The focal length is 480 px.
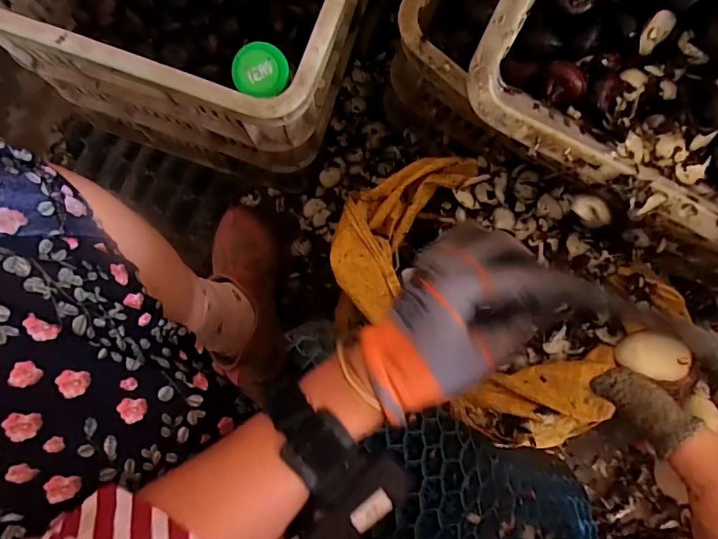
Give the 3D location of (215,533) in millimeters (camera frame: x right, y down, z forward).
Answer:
(-69, 127, 230)

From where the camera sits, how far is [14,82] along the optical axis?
676mm

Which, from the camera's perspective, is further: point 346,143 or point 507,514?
point 346,143

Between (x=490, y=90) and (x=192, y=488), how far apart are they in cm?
32.2

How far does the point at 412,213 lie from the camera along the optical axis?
19.32 inches

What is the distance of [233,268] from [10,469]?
1.248 ft

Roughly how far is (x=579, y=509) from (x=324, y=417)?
0.330 metres

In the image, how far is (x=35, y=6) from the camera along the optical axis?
512 millimetres

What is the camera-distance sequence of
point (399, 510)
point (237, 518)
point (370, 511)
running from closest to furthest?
1. point (237, 518)
2. point (370, 511)
3. point (399, 510)

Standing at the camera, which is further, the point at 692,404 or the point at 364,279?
the point at 364,279

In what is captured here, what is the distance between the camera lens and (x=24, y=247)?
22.6 centimetres

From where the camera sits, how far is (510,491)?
1.287ft

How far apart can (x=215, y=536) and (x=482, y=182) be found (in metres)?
0.393

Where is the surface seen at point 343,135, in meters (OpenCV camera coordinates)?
(-0.022, -0.183, 0.651)

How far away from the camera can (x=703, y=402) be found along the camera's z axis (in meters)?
0.240

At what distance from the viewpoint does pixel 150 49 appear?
552 millimetres

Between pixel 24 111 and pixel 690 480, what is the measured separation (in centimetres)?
82.4

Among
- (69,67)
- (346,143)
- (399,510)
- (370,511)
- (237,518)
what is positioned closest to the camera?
(237,518)

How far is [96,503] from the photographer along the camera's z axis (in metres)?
0.229

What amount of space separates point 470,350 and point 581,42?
0.302 m

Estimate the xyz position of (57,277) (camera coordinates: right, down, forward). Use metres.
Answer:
(-0.150, 0.004, 0.237)

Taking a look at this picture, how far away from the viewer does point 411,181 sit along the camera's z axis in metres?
0.483

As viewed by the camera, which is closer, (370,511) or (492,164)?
(370,511)
